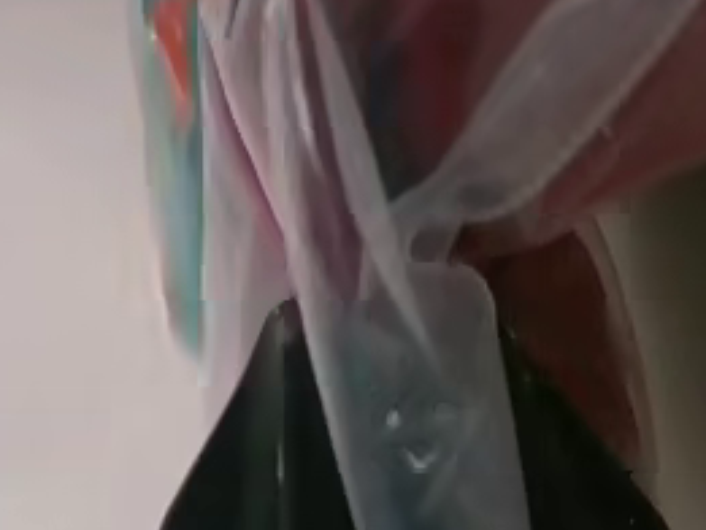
depth from camera for the spot at pixel (415, 196)
(A) 8.0 centimetres (B) 37.4 centimetres (C) 17.3 centimetres (D) 80.9 centimetres
(A)
Say how far the spot at pixel (442, 406) is from the spot at pixel (415, 196). Measure in cm.
1.6 centimetres
How far do you reckon the spot at pixel (390, 201) is from the spot at pixel (401, 450) (cm)?
1.9 centimetres
I want to know how far the spot at pixel (315, 209) is from the spot at pixel (339, 204). Measure in cm.
0.2 centimetres
Please report the distance between the lens and the spot at pixel (482, 198).
(A) 8.2 centimetres (B) 59.5 centimetres (C) 30.8 centimetres (D) 15.9 centimetres
(A)
What's the range from the camera to the spot at pixel (442, 406)?
(A) 7.4 centimetres (B) 3.7 centimetres
(A)
